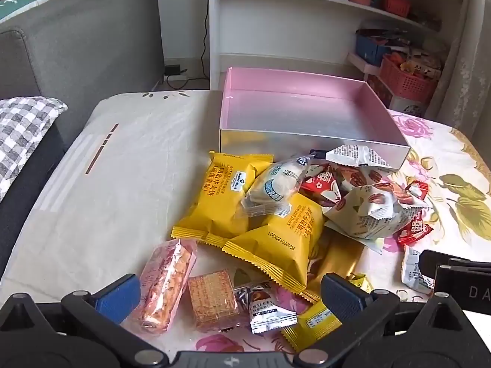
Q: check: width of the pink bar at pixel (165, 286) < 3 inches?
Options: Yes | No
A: Yes
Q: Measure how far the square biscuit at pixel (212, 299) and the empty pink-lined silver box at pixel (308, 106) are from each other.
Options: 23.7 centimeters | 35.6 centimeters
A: 35.6 centimeters
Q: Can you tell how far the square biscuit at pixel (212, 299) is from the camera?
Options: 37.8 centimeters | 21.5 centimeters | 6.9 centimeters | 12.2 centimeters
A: 21.5 centimeters
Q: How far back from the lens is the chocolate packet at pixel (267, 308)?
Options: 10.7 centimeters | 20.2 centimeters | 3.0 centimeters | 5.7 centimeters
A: 20.2 centimeters
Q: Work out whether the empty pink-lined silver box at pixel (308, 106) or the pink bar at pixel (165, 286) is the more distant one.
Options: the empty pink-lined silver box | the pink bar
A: the empty pink-lined silver box
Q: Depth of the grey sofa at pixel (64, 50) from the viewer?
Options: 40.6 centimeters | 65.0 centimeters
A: 40.6 centimeters
